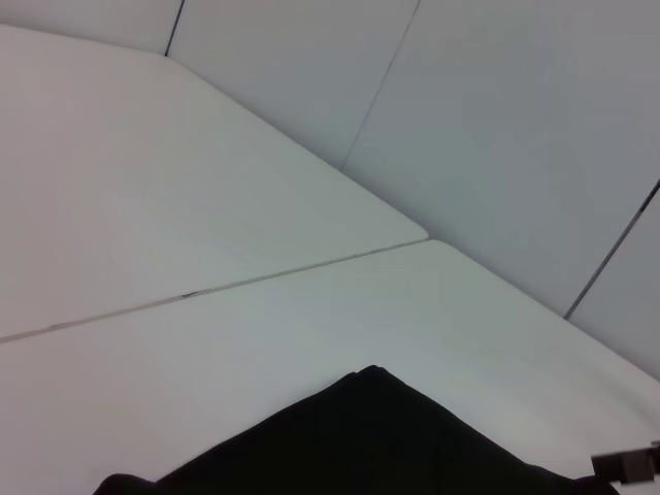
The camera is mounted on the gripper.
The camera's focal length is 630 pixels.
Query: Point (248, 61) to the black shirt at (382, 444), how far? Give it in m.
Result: The distance is about 0.769 metres.
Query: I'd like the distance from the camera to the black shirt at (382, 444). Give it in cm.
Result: It's roughly 41.2 centimetres from the lens.
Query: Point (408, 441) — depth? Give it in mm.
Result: 426 millimetres from the camera.
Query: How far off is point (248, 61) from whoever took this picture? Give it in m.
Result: I'd estimate 1.026 metres.
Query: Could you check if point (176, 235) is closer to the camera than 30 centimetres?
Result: No.
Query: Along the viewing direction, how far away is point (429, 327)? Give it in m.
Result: It's roughly 0.620 metres from the lens.
